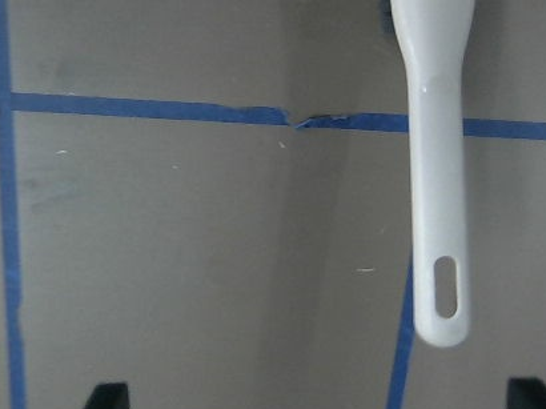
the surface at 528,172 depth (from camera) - 34.9 cm.
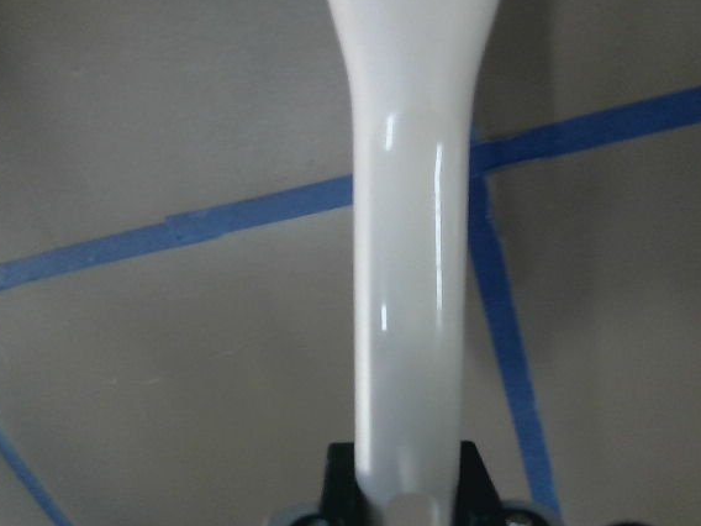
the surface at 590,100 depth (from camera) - 15.6 cm.
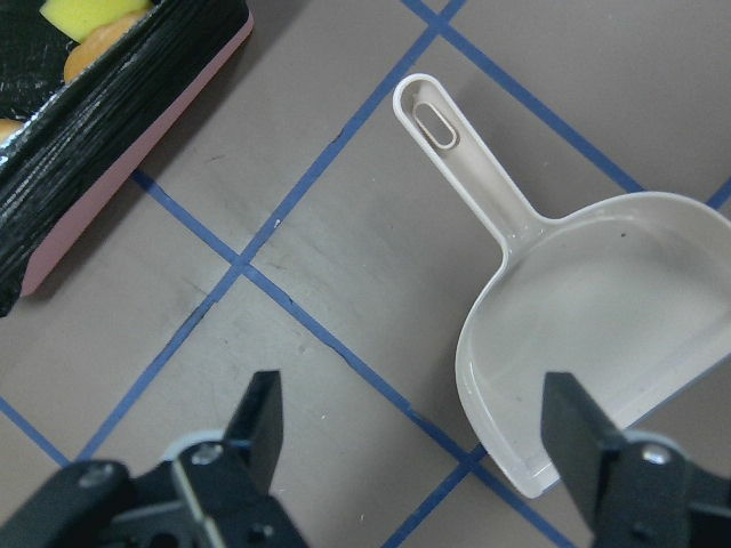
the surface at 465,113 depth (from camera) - 40.0 cm.
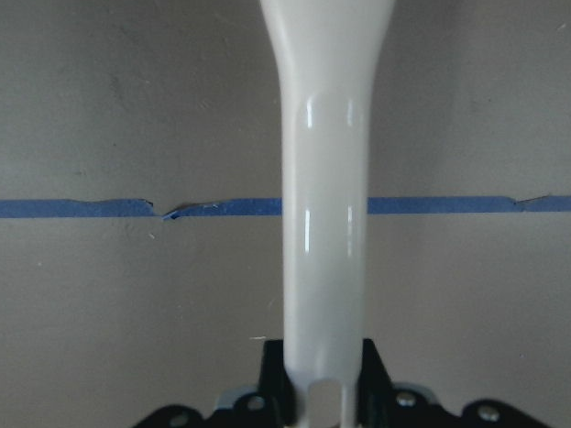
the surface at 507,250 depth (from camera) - 24.5 cm.
